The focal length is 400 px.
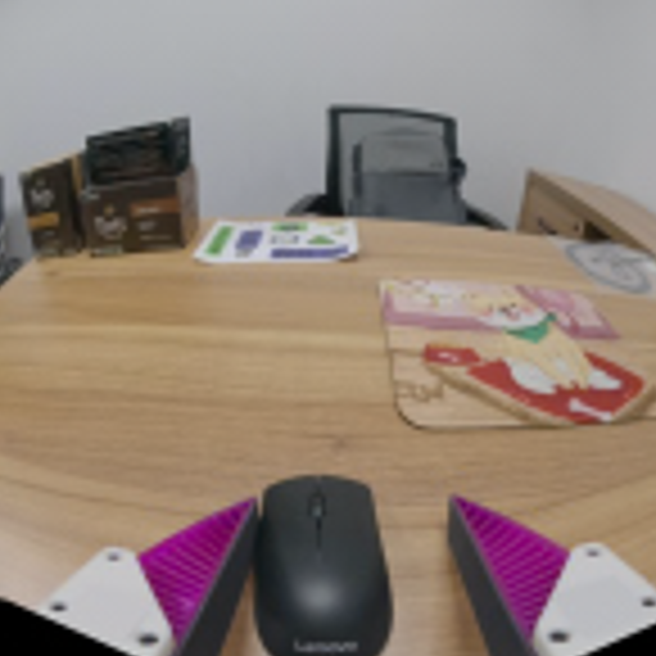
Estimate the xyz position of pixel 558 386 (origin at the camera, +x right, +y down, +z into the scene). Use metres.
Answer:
(0.184, 0.045, 0.277)

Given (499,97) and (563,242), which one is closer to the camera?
(563,242)

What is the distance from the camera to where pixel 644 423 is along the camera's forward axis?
24.2 centimetres

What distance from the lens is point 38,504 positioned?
0.591ft

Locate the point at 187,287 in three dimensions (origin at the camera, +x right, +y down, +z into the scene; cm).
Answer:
(-14.9, -4.5, 40.1)

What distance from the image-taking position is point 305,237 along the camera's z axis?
20.13 inches

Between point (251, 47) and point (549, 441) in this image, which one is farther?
point (251, 47)

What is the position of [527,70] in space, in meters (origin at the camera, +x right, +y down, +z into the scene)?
(0.823, -1.144, 1.272)

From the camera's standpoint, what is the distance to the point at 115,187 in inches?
16.84

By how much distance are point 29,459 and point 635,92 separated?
1957 mm

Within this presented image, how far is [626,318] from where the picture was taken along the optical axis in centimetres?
37.8

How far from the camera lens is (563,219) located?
1007 mm

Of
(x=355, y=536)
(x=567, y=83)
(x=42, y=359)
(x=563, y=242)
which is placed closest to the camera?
(x=355, y=536)

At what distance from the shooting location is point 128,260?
1.516ft

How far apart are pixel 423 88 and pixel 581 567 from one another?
170.3 cm

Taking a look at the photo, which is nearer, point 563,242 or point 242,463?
point 242,463

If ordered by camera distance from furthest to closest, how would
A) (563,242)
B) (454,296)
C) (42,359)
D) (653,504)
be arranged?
1. (563,242)
2. (454,296)
3. (42,359)
4. (653,504)

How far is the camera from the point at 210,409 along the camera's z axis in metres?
0.26

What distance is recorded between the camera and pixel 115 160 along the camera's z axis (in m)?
0.42

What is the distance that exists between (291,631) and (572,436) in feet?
0.75

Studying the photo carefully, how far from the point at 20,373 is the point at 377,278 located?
38.0cm

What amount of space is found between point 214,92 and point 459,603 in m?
1.76
